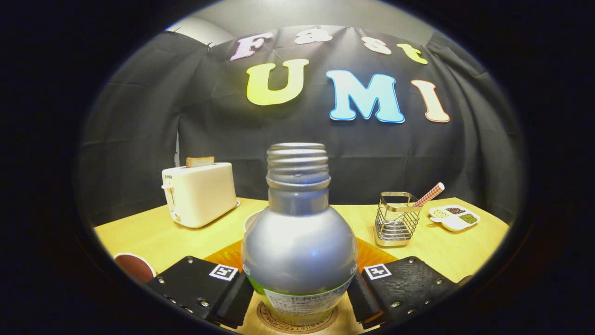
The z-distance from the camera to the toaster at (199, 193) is 30 centimeters.
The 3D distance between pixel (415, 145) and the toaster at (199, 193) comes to 79 centimeters.
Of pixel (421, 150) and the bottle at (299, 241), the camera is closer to the bottle at (299, 241).
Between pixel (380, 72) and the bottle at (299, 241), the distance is 85 centimeters.
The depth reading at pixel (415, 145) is 52 centimeters.
